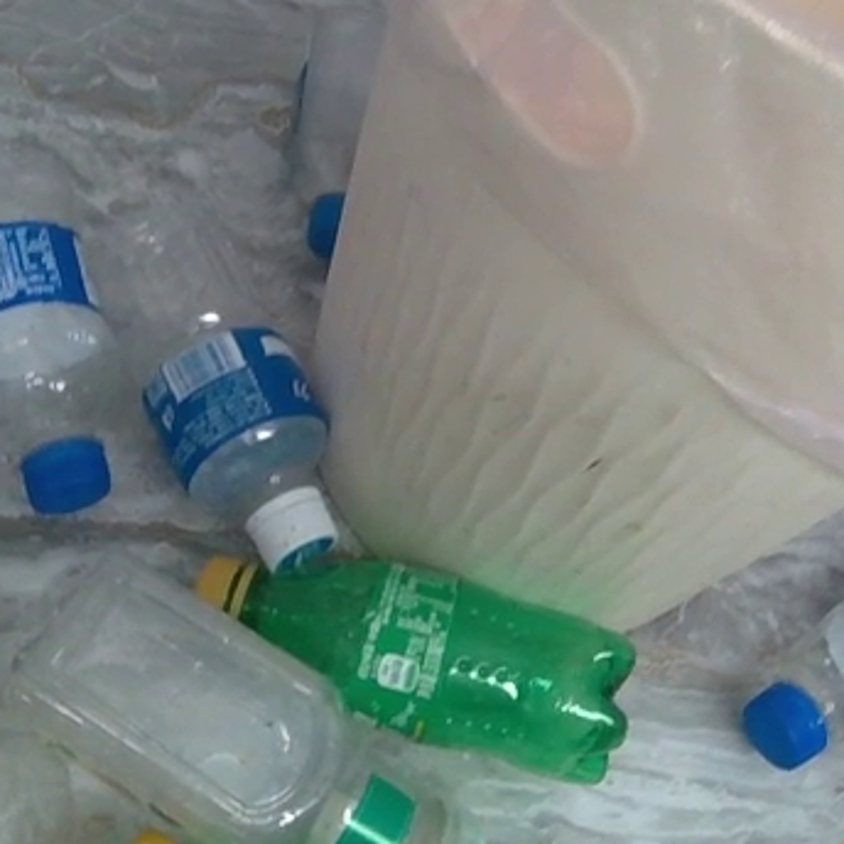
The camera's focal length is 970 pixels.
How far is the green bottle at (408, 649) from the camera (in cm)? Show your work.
Actual size ≈ 16.4 cm
Endpoints: (199, 579), (627, 722)
Size in pixels = √((627 − 199)² + (722 − 579)²) = 451 px
Depth = focal length × actual size ÷ size in pixels = 970 × 16.4 ÷ 451 = 35.3 cm
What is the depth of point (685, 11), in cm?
17.7
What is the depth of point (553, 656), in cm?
34.7
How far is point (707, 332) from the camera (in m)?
0.22
